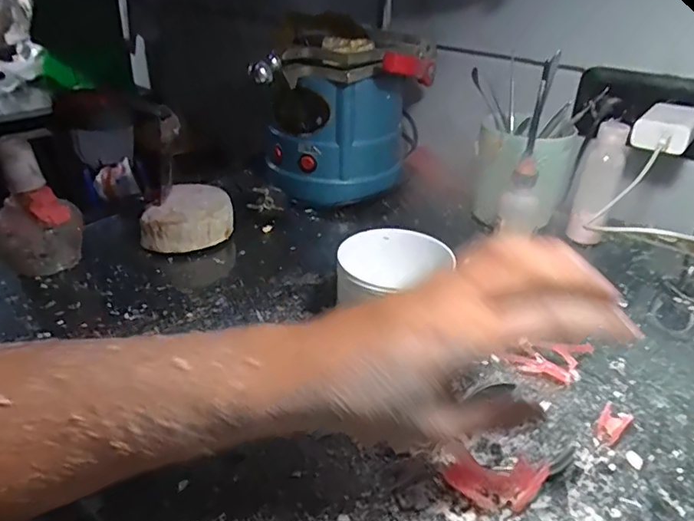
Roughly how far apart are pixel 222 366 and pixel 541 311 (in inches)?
6.20

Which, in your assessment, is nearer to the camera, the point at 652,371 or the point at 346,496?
the point at 346,496

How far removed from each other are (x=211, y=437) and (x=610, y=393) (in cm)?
28.6

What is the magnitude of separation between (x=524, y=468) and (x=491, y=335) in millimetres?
98

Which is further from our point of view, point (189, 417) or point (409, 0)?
point (409, 0)

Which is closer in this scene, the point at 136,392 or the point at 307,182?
the point at 136,392

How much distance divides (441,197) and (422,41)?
0.218 metres

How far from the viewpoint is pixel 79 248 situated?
51.6 centimetres

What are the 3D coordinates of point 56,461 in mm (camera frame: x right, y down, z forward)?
(-131, 91, 243)

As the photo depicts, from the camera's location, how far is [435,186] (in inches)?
28.57

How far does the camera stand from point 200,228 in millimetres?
519

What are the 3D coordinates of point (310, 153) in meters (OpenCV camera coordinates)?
(-0.041, -0.121, 0.618)

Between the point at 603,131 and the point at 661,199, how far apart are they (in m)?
0.174

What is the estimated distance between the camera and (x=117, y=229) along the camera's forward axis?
1.825 ft

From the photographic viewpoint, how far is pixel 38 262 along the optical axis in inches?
19.40

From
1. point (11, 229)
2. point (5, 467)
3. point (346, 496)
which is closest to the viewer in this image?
point (5, 467)

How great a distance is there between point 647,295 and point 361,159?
0.330 m

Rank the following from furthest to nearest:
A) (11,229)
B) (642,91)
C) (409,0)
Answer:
1. (409,0)
2. (642,91)
3. (11,229)

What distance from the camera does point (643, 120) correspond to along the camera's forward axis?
0.565 metres

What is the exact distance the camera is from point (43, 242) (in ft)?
1.569

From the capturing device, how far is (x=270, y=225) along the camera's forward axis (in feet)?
1.933

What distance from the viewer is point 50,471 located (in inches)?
9.58

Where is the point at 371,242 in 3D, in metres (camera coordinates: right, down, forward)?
(0.021, -0.016, 0.457)
